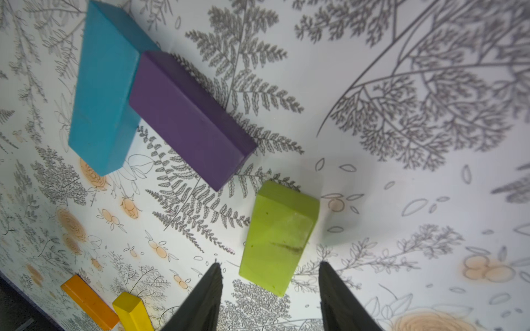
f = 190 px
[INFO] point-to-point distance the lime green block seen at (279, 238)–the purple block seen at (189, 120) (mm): 68
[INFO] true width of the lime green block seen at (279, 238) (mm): 29
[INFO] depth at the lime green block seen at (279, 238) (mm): 93
